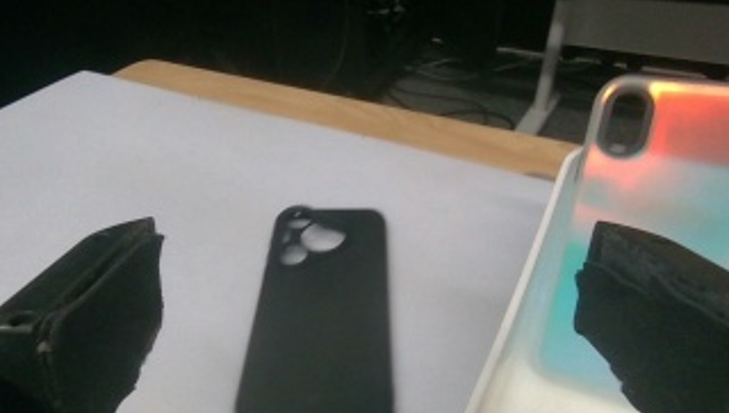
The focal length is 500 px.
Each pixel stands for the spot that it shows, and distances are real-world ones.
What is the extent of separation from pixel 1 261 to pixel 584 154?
0.377 m

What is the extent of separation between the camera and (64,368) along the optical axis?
6.1 cm

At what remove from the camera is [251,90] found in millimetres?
579

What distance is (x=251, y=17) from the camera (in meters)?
1.509

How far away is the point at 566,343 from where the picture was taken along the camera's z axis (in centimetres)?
25.1

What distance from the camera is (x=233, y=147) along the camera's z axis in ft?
1.450

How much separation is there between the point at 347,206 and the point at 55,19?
1.225 metres

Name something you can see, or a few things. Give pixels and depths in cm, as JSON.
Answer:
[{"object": "black rubbery phone case", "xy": [320, 316], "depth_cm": 27.7}, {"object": "pale white tabletop", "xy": [64, 160], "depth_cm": 43.1}, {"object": "shallow plastic bin", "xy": [506, 322], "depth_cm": 16.8}]

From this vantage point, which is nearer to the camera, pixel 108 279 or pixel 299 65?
pixel 108 279

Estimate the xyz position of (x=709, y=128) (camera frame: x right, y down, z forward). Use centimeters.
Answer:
(14.6, -3.3, 22.5)

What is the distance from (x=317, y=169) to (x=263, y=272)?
0.120 meters

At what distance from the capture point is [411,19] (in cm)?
194.3

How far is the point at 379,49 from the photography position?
1.776 meters

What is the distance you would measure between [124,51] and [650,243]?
1603mm

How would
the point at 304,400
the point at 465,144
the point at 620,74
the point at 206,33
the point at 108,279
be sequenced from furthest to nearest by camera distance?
1. the point at 620,74
2. the point at 206,33
3. the point at 465,144
4. the point at 304,400
5. the point at 108,279

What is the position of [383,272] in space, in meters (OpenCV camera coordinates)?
(0.011, 0.040, 0.303)

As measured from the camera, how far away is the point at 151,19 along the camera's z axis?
1471mm

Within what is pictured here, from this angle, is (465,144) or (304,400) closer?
(304,400)
